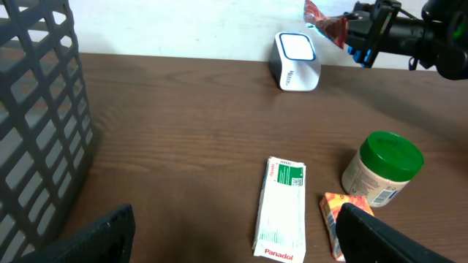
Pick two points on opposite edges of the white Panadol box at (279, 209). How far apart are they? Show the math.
True span ~ 5.3 cm
Edge pixels: (259, 207), (304, 213)
Span in the image = sqrt((304 - 259)**2 + (213 - 207)**2) = 45 px
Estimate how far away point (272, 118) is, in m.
0.444
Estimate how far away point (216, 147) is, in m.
0.374
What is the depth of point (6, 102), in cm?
14.5
